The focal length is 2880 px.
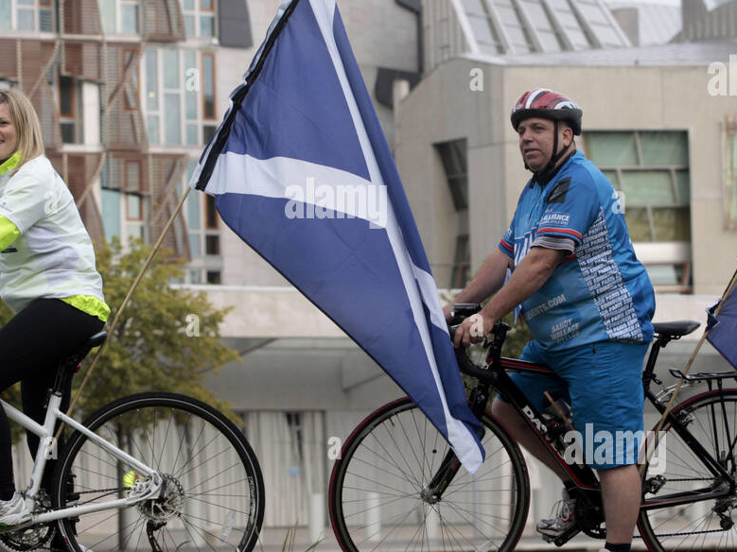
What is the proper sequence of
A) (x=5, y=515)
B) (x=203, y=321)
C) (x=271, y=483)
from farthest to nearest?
1. (x=271, y=483)
2. (x=203, y=321)
3. (x=5, y=515)

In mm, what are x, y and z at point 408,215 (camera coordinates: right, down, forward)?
(156, -237, 11344)

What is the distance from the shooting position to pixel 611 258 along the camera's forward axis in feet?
35.8

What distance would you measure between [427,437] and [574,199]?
110 centimetres

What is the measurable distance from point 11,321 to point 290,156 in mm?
1401

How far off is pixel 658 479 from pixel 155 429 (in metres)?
2.06

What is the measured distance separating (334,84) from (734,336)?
200 centimetres

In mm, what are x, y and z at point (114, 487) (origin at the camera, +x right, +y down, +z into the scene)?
(-956, 794, 10818)

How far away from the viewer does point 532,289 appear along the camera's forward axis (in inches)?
417

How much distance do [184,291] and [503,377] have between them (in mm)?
51558

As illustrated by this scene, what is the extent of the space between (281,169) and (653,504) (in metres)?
1.99

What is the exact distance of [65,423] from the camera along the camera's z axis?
35.2ft

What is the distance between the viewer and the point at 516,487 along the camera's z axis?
37.0 feet

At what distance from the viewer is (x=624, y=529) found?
35.3ft

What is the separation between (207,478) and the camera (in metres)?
11.0

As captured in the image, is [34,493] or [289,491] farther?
[289,491]

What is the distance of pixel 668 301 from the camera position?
2742 inches

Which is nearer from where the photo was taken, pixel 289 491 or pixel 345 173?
pixel 345 173

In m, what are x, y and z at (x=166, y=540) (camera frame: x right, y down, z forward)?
(-0.75, 0.99, 10.74)

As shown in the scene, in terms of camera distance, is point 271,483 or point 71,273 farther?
point 271,483

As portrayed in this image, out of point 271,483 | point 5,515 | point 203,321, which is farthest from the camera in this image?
point 271,483

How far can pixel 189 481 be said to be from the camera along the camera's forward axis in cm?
1090

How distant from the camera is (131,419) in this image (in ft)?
35.9
